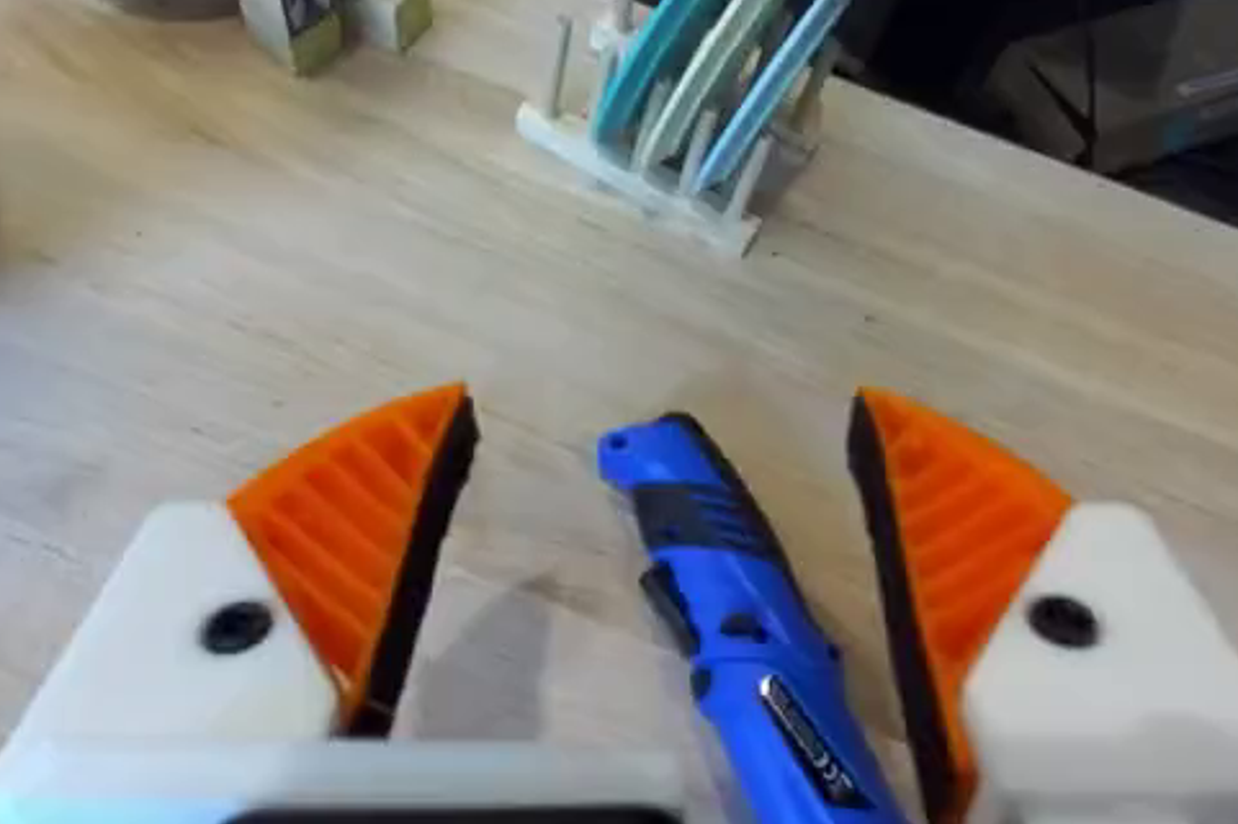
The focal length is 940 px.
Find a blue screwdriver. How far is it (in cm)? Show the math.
Location: (734, 652)
Opposite edges: (691, 682), (819, 627)
Span in pixels = sqrt((819 - 691)**2 + (682 - 627)**2) = 139 px
Real span ~ 5.0 cm
Depth = focal length * real span / span in pixels = 940 * 5.0 / 139 = 33.8 cm
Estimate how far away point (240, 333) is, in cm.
39.8
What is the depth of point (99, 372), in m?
0.382
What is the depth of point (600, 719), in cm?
34.9
